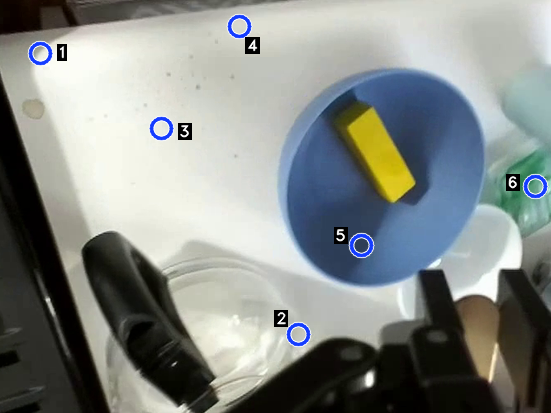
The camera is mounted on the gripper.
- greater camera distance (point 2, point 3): point 2
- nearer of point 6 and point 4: point 4
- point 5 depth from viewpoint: 50 centimetres
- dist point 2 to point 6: 26 centimetres
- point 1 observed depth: 42 centimetres
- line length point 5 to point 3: 18 centimetres
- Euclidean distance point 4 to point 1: 13 centimetres
